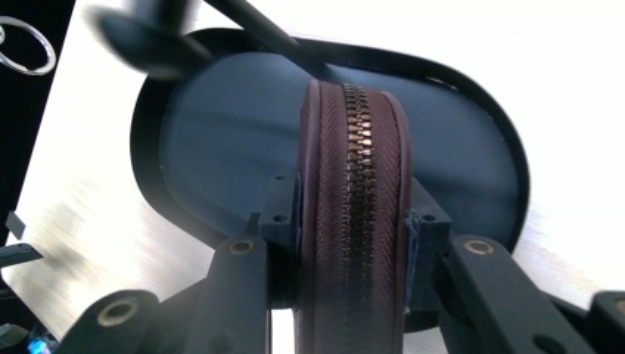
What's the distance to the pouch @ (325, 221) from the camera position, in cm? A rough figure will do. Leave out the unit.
8
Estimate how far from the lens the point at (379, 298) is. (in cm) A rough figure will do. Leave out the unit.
8
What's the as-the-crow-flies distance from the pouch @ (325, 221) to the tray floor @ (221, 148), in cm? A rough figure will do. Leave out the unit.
20
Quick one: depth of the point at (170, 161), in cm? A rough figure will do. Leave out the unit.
29
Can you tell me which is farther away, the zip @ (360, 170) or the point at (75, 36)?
point at (75, 36)
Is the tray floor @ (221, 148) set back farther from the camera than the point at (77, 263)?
No.
